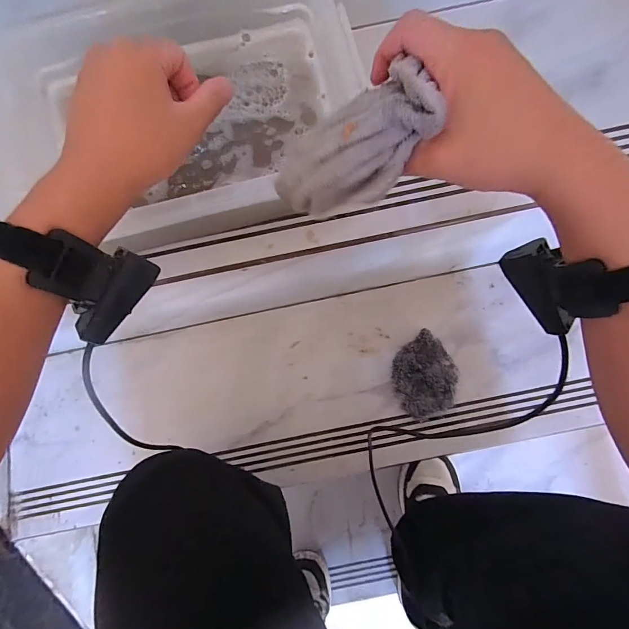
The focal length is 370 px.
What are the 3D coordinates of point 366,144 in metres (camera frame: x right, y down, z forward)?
(0.034, -0.111, 0.239)

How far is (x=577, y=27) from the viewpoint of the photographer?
41.3cm

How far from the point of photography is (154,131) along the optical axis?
24.1 centimetres

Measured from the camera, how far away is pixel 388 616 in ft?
2.033

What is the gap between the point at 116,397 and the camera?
1.857 feet

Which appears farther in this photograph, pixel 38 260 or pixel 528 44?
pixel 528 44

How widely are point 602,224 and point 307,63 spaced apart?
0.321 meters

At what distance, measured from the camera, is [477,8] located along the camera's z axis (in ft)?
1.430

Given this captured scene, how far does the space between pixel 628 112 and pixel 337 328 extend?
0.436 meters

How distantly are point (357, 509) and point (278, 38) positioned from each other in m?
0.752

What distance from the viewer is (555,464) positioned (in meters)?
0.673

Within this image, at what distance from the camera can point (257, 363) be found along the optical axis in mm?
569

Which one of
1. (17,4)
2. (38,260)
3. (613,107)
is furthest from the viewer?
(613,107)

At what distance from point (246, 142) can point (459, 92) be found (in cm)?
22.3

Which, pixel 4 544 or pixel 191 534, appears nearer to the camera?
pixel 191 534

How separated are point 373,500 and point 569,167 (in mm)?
669

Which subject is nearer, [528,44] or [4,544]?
[528,44]

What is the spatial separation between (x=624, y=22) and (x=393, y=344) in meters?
0.458

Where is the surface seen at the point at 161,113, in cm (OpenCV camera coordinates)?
(-10.1, -13.4, 24.3)

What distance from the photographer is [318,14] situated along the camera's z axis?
0.368 meters

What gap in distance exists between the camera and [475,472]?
705 millimetres

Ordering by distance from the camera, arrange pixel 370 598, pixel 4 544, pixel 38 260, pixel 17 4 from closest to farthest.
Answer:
pixel 38 260
pixel 17 4
pixel 4 544
pixel 370 598

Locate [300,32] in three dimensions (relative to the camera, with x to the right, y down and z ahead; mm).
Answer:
(-15, -292, 379)
